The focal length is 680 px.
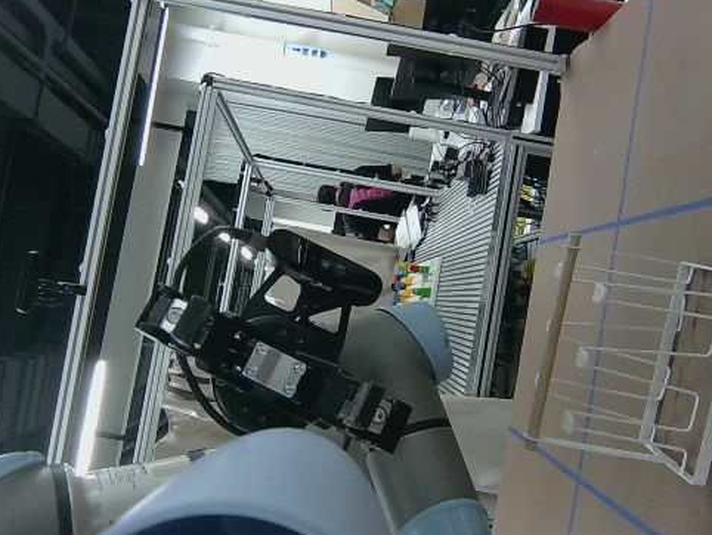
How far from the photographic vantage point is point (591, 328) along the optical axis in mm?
1092

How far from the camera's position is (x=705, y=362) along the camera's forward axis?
2.498 ft

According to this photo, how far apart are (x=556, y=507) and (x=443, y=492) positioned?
711 millimetres

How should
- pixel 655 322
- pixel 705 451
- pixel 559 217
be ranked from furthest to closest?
pixel 559 217, pixel 655 322, pixel 705 451

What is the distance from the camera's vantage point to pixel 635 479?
34.28 inches

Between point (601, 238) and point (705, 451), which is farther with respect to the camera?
point (601, 238)

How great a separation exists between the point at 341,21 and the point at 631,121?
24.78 inches

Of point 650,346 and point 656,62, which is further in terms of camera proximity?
point 656,62

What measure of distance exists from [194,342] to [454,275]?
2.119 m

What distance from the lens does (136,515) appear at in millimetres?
136

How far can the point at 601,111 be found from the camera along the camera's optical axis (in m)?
1.215

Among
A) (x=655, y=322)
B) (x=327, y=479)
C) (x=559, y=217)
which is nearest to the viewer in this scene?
(x=327, y=479)

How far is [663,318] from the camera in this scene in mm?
871

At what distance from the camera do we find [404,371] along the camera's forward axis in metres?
0.526

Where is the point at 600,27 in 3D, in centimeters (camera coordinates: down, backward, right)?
(-45.7, -130.4, 46.5)

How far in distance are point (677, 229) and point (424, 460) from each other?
0.559 m

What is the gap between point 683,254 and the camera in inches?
33.48

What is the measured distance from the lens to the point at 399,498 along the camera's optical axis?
1.604 feet

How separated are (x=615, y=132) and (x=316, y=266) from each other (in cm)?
84.6

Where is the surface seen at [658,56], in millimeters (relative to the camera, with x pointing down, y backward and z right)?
(-314, -1022, 450)

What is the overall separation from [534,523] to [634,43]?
0.830 metres

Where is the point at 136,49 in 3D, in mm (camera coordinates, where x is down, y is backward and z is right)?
(-451, -1404, -454)

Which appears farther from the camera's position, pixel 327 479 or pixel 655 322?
pixel 655 322
